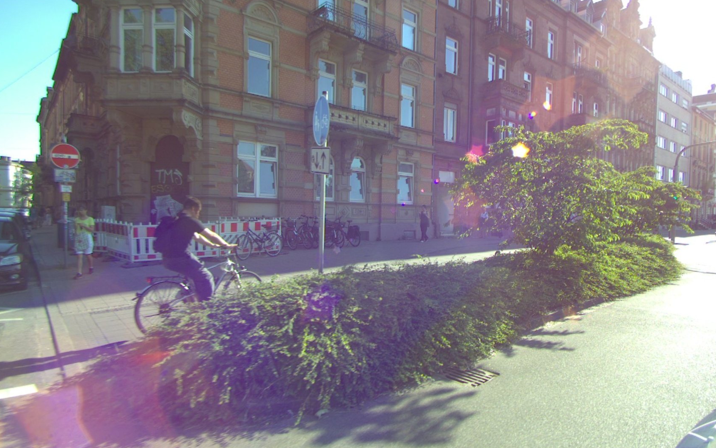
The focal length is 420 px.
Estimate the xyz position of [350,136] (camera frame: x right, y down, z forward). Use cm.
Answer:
(-32, -355, 1778)

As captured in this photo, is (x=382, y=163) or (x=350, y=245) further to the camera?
(x=382, y=163)

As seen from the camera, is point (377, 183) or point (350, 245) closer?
point (350, 245)

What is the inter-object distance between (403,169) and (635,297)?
1374 cm

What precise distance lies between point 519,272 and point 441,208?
1764cm

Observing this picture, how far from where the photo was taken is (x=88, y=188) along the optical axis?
77.5 feet

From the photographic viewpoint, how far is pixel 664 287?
916 centimetres

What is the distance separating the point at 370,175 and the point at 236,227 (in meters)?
8.56

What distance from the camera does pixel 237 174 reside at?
1519 cm

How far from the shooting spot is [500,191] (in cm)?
972

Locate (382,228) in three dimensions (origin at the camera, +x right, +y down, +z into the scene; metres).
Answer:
(1.14, 0.19, 19.46)

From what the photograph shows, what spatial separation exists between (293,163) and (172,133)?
4.40m

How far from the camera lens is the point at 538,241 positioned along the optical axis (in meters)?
9.05

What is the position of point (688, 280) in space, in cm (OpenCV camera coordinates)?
(789, 131, 991)

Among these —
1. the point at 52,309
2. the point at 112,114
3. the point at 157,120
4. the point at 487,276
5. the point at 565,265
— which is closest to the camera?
the point at 487,276

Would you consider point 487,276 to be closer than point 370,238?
Yes

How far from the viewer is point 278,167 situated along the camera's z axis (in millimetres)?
16420

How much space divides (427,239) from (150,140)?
11.9 meters

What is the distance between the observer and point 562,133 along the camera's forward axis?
8.85 meters

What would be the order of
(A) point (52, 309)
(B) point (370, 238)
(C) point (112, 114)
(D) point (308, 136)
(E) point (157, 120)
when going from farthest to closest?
(B) point (370, 238) → (D) point (308, 136) → (E) point (157, 120) → (C) point (112, 114) → (A) point (52, 309)

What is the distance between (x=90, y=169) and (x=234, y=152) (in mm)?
11805

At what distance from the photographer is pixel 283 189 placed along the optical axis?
16.4 meters

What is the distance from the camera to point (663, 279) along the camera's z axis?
32.5 feet
